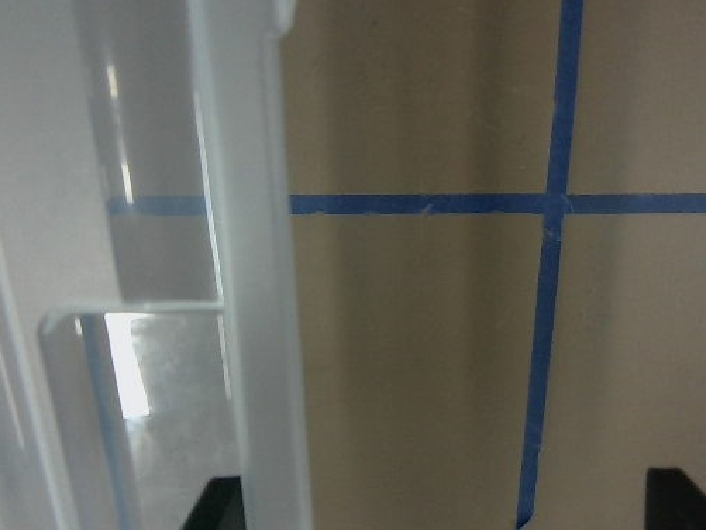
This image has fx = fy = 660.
Input: For this image, determine the depth of the point at (x=584, y=54). Measure in millimeters. Just the number.
Output: 289
Input: What's the range from the camera to the point at (x=375, y=196)? Measure in millimeters. Just the number.
Output: 317
Input: does the camera sit more than 240 millimeters from the point at (x=640, y=491)
Output: Yes
Input: What depth would a depth sensor at the camera report for the point at (x=151, y=264)? Measure in millimeters. Just the number.
Output: 335
Input: The point at (x=104, y=11) is how far from the camera? Measure in millimeters. Just the number.
Output: 291
Input: Need depth of the point at (x=650, y=38) from the camera. Measure in millimeters. Just the number.
Output: 285
Input: Looking at this photo, what's the depth of the point at (x=698, y=189)? Measure in millimeters. Just the number.
Output: 309
Input: Give me the direct distance from the point at (x=640, y=491) to the point at (x=698, y=189). Measure in millimeters. Just the number.
Output: 182
